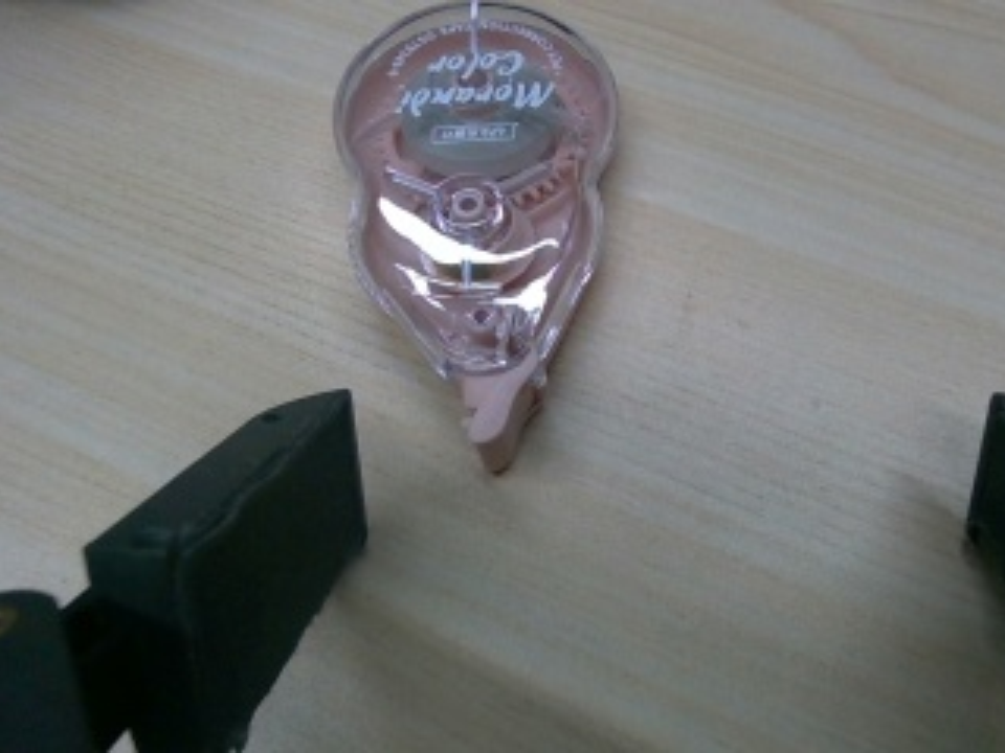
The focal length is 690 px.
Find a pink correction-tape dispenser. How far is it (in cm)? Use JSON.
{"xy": [475, 111], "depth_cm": 12.3}
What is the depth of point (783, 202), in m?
0.132
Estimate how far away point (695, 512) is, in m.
0.105
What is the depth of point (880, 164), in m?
0.137
